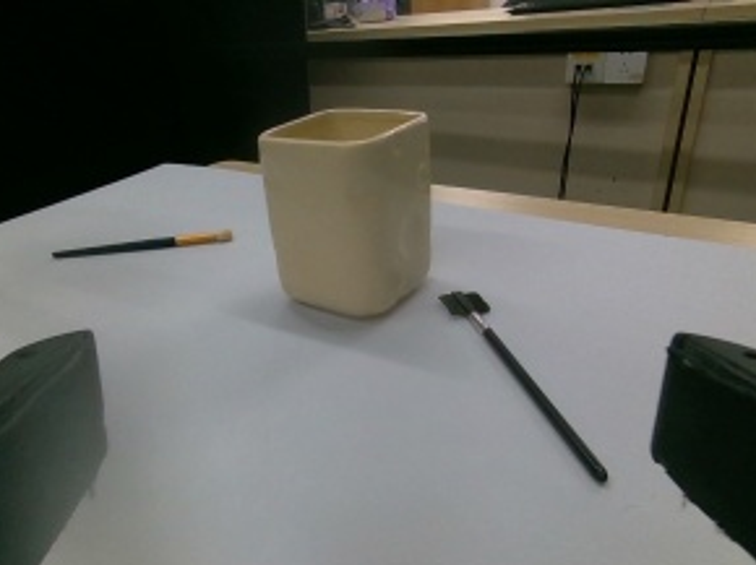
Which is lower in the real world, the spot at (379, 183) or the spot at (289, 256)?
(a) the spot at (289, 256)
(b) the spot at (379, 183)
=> (a) the spot at (289, 256)
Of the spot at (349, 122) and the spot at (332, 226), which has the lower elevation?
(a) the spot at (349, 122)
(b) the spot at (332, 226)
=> (b) the spot at (332, 226)
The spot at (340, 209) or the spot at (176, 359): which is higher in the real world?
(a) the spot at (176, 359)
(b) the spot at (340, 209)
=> (b) the spot at (340, 209)
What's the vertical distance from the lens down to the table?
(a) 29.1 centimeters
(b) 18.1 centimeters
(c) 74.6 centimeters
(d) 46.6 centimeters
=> (b) 18.1 centimeters
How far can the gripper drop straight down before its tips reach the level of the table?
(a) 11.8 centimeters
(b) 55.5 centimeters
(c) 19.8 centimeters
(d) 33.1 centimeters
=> (a) 11.8 centimeters
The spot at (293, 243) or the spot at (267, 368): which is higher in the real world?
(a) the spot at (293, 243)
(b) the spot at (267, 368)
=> (a) the spot at (293, 243)
